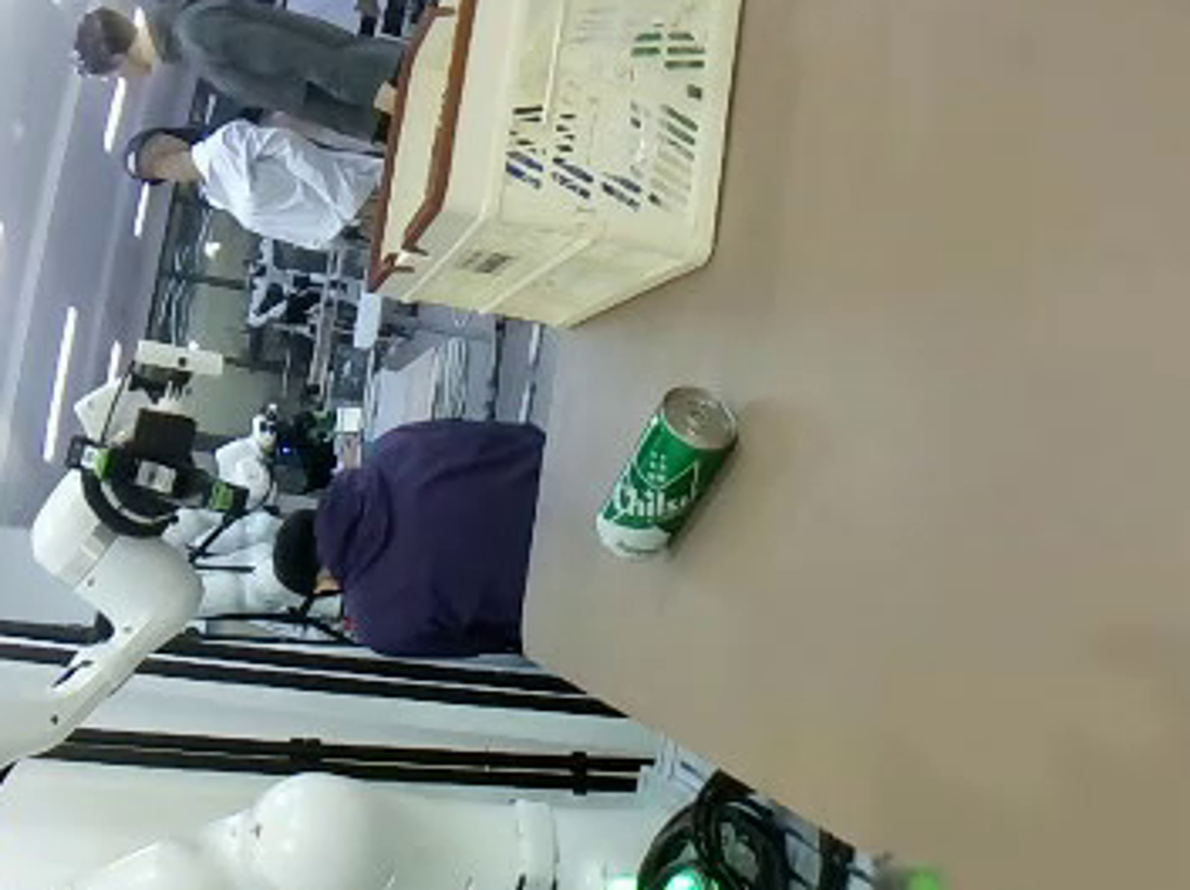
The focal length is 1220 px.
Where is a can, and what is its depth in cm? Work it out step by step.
Location: (662, 470)
Edge pixels: (635, 456), (705, 497)
Size in the image = sqrt((705 - 635)^2 + (497 - 456)^2) = 81 px
Actual size: about 5.4 cm
Distance from the camera = focal length * actual size / size in the image = 1220 * 5.4 / 81 = 81.3 cm
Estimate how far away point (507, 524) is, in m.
1.949
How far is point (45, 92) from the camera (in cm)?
389.0
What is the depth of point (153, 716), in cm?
174.3
